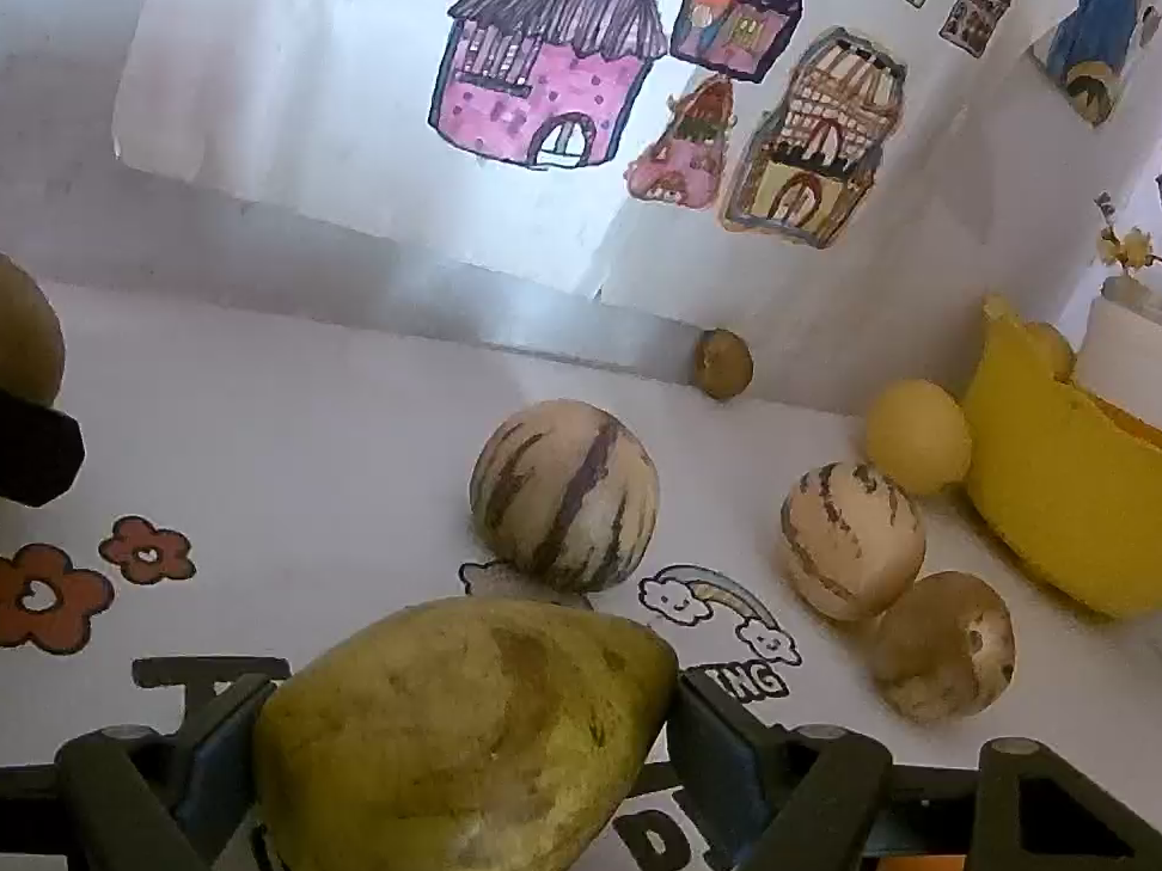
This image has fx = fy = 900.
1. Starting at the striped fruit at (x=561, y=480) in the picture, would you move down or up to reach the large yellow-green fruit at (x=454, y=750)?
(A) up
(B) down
(B) down
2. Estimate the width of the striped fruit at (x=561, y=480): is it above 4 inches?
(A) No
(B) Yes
(A) No
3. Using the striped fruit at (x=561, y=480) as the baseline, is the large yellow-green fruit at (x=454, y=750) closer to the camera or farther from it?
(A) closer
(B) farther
(A) closer
